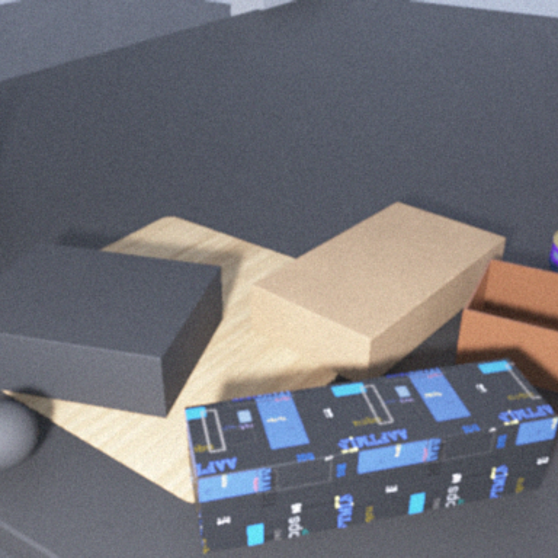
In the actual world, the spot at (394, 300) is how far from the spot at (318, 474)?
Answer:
201 mm
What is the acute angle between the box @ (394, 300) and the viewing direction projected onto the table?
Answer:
41 deg
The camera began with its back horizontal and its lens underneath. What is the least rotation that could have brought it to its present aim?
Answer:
59 deg
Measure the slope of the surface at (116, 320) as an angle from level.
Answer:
0 deg
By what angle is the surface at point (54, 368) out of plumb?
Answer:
0 deg
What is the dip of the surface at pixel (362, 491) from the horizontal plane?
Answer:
90 deg
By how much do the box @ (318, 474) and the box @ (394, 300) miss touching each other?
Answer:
60 mm
